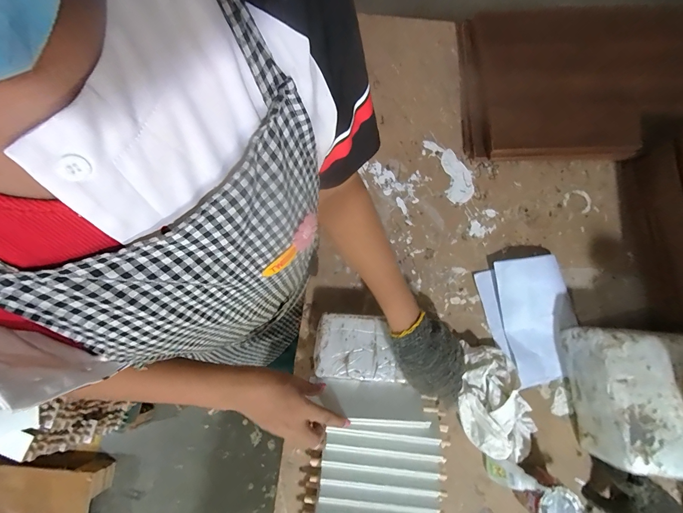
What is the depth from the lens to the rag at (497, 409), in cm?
50.5
